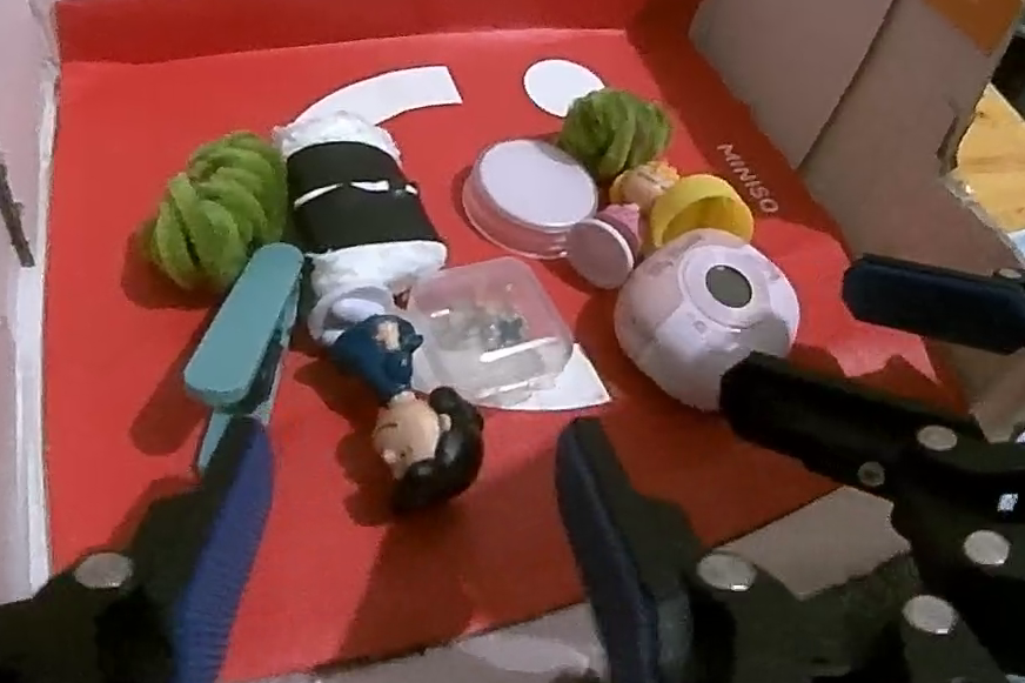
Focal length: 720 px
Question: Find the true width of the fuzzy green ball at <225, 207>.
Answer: 1.0 inches

